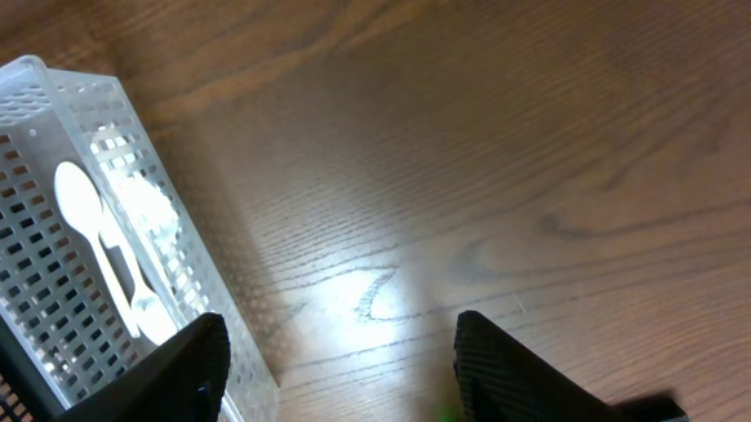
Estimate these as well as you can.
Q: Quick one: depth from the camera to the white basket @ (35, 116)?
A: 34.1 cm
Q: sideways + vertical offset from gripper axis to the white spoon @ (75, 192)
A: 22.2 cm left and 7.7 cm down
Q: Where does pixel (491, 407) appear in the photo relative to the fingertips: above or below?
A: below
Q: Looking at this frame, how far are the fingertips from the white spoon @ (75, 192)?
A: 34.2 cm
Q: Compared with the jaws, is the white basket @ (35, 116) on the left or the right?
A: left
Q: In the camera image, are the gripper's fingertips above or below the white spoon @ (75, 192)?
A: below
